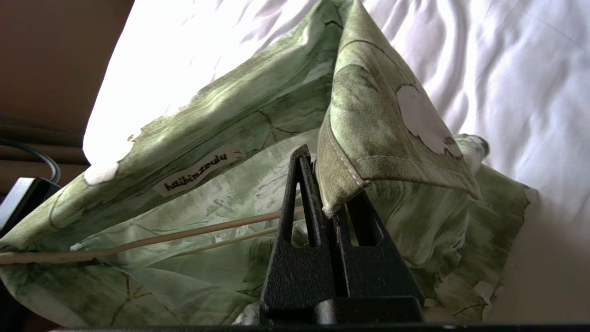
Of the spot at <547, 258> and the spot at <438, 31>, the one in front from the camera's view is the spot at <547, 258>.
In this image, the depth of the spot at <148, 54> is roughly 60 cm.
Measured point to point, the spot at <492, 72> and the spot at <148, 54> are 59 cm apart.
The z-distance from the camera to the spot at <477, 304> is 30 cm.
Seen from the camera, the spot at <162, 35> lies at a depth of 58 cm.
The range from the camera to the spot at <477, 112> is 33 cm.
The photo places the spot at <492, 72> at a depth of 33 cm.
